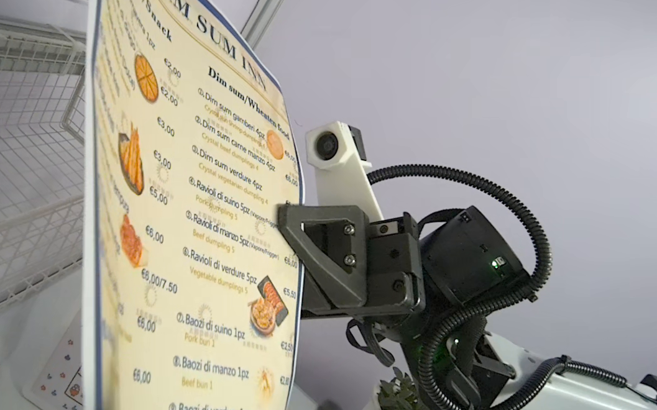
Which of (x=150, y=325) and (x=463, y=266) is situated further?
(x=463, y=266)

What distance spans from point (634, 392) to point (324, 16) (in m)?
0.624

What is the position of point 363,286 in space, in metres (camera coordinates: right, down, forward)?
(0.020, 0.051, 0.297)

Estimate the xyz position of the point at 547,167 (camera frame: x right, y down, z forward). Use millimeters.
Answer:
(334, -60, 781)

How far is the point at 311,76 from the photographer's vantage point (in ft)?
2.584

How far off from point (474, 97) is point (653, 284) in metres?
0.381

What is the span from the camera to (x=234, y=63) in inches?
9.36

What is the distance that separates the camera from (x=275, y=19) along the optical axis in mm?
768

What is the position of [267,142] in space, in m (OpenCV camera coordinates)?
(-0.040, -0.037, 0.262)

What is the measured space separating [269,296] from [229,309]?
0.035 m

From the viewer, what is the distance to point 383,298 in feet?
0.958

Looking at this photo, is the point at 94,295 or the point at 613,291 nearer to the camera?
the point at 94,295

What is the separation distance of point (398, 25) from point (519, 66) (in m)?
0.195

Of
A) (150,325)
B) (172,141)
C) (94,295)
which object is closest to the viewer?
(94,295)

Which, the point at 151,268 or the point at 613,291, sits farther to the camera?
the point at 613,291

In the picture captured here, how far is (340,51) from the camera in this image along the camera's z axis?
2.530ft

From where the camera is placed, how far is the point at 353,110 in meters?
0.793

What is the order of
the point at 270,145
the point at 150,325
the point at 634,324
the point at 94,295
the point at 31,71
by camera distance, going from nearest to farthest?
the point at 94,295 < the point at 150,325 < the point at 270,145 < the point at 31,71 < the point at 634,324

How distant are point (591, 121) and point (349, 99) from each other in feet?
1.188

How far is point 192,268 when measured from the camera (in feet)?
0.629

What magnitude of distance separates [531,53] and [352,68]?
10.61 inches

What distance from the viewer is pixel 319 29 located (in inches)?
30.17

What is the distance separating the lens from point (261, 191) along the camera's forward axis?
9.73 inches
